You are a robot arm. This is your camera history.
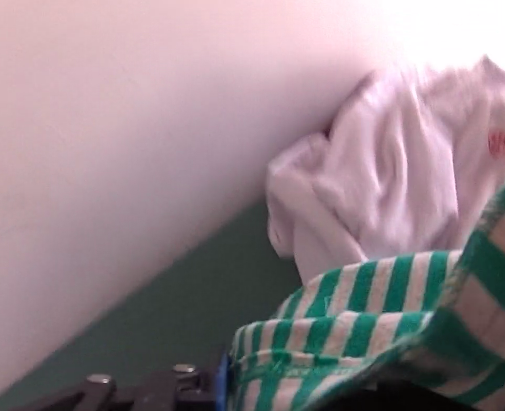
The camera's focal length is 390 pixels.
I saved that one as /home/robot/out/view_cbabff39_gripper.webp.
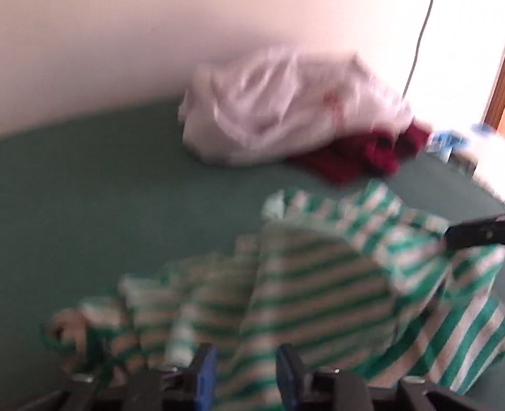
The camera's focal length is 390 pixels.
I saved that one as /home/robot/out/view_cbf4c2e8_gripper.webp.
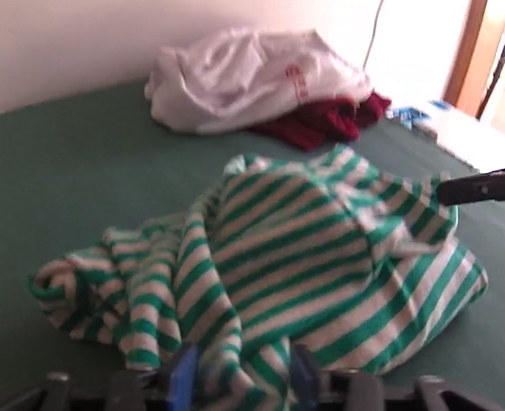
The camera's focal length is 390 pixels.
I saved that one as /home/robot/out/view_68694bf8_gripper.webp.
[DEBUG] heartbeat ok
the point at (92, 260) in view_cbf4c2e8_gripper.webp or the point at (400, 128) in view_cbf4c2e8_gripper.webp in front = point at (92, 260) in view_cbf4c2e8_gripper.webp
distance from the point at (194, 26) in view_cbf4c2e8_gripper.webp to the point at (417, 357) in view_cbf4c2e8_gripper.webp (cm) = 53.8
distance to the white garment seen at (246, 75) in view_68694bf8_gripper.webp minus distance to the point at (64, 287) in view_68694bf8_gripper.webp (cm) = 27.6
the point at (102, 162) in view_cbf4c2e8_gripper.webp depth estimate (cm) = 39.2
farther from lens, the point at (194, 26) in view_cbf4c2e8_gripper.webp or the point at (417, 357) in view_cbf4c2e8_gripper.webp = point at (194, 26) in view_cbf4c2e8_gripper.webp
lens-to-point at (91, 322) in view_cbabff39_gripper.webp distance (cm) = 37.1
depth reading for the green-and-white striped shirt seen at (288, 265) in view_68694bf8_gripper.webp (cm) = 20.8
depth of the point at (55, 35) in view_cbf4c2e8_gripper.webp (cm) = 43.8
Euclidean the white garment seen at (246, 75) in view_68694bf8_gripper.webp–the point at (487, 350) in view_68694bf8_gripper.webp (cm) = 39.3
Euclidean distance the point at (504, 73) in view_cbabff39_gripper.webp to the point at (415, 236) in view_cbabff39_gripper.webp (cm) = 20.0
